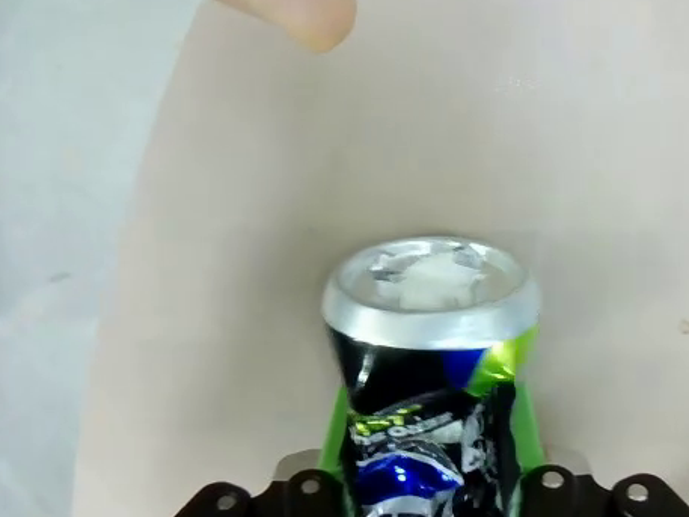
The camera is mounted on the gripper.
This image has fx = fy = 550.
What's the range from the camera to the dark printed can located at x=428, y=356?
Seen from the camera, the dark printed can located at x=428, y=356 lies at a depth of 11.7 centimetres.

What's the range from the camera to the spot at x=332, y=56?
Seen from the camera, the spot at x=332, y=56 lies at a depth of 13.5 centimetres.

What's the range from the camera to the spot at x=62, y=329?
Seen from the camera, the spot at x=62, y=329 lies at a depth of 126.8 centimetres.

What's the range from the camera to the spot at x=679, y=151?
Seen from the camera, the spot at x=679, y=151 lies at a depth of 12.6 centimetres.

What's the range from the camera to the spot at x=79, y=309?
Seen from the camera, the spot at x=79, y=309 lies at a depth of 124.1 centimetres.

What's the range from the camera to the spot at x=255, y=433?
Seen from the camera, the spot at x=255, y=433 lies at a depth of 17.4 centimetres.

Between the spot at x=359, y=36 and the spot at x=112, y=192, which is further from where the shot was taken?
Between the spot at x=112, y=192 and the spot at x=359, y=36, the object deeper in the scene is the spot at x=112, y=192.

